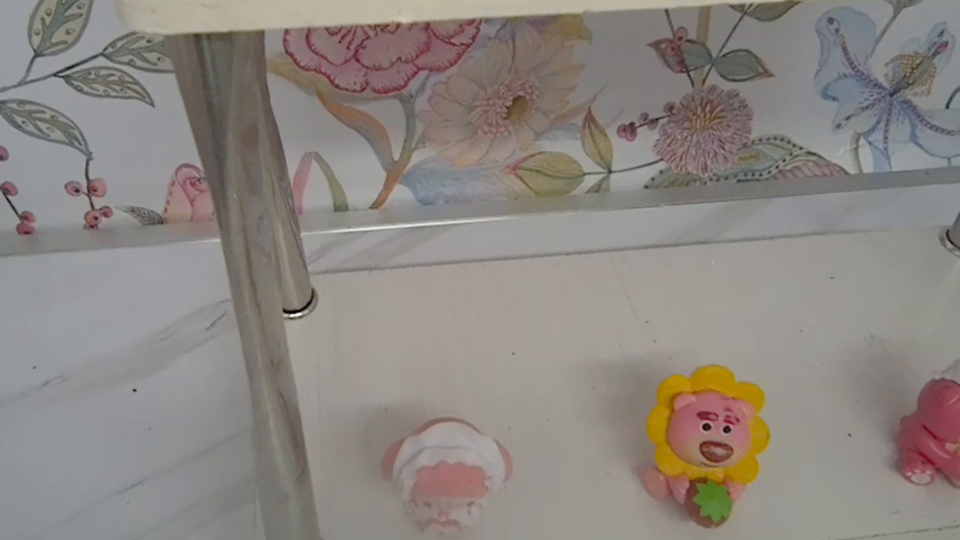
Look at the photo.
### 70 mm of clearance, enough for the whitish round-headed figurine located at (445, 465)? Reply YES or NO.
YES.

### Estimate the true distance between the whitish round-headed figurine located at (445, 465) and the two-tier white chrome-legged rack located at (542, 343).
Somewhere around 141 mm.

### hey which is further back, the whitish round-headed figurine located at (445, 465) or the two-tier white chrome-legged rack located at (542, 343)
The two-tier white chrome-legged rack sits farther back.

